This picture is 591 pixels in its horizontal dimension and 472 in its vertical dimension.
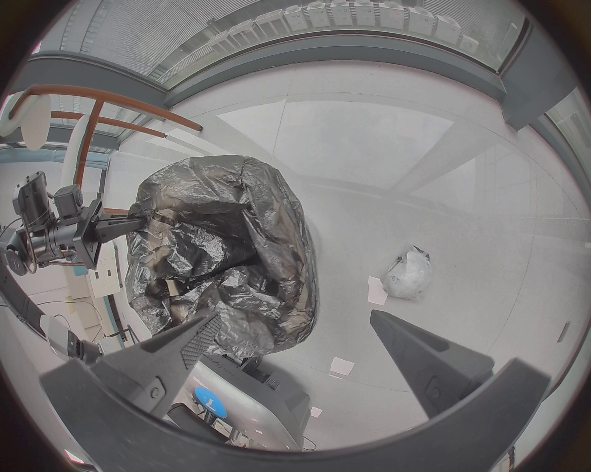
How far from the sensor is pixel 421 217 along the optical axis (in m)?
0.28

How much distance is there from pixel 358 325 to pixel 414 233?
0.807 feet

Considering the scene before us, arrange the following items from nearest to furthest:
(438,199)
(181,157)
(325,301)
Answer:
(438,199)
(325,301)
(181,157)

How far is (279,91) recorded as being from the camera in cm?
36.3

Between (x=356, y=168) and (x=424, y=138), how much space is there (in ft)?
0.57

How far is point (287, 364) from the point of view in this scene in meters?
0.42

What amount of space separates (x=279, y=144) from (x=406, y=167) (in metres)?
0.30

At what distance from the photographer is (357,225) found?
1.079ft

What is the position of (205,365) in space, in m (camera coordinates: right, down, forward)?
(-0.219, 0.315, 0.293)

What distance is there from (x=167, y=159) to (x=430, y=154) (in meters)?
0.95

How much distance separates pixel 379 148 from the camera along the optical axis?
0.29 meters

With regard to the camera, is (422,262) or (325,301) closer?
(422,262)

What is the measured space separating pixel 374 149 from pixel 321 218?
19.3cm

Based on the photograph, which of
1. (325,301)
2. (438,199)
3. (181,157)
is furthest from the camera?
(181,157)

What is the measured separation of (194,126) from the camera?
1.493 feet

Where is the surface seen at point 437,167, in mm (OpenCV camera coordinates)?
(299, -146, 252)

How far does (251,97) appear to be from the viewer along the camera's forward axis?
0.40 metres

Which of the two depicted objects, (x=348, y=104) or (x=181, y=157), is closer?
(x=348, y=104)

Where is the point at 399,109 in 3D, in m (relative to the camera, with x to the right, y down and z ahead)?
(0.236, -0.288, 0.264)

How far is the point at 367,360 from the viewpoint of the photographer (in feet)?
1.10

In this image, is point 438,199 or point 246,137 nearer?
point 438,199

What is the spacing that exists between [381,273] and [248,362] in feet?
1.32

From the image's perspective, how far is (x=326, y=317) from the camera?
0.37 meters
